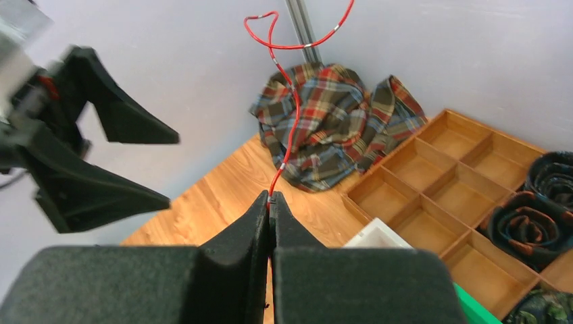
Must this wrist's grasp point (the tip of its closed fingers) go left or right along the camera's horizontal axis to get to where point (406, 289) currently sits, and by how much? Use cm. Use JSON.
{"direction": "right", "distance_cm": 1.9}

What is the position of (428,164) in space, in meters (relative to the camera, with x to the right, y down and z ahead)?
(0.263, 0.007, 0.528)

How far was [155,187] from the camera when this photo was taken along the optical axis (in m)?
0.723

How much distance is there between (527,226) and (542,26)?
247 mm

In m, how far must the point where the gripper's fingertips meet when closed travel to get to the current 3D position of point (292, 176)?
0.452

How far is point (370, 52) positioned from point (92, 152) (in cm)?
62.2

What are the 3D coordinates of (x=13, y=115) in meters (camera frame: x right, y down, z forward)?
(-0.185, -0.030, 0.196)

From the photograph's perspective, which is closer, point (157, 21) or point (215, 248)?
point (215, 248)

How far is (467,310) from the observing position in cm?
32.4

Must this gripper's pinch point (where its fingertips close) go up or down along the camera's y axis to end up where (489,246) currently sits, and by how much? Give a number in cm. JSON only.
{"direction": "down", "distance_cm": 9.6}

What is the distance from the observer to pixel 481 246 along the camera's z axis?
39.8 centimetres

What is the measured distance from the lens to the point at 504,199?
377 mm

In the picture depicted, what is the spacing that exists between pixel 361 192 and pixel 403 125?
181 millimetres

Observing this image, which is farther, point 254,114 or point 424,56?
point 254,114

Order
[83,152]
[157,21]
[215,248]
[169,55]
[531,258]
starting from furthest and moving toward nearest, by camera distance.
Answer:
[169,55] → [157,21] → [531,258] → [83,152] → [215,248]

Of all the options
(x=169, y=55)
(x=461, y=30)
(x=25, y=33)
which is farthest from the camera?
(x=169, y=55)

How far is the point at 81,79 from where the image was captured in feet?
0.879

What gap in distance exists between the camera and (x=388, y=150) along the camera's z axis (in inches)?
21.30

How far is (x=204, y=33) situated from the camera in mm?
613

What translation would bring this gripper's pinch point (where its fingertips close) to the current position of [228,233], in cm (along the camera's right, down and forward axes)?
(-1.1, 0.3, -6.0)

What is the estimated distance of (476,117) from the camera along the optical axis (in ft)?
1.652

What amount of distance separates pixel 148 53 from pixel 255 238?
0.600 m

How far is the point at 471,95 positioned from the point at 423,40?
0.123 m

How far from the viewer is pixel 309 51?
76.6 cm

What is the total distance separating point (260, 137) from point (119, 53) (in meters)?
0.351

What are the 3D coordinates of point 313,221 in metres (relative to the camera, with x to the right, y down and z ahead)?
(0.056, 0.115, 0.543)

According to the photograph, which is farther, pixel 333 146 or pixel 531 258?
pixel 333 146
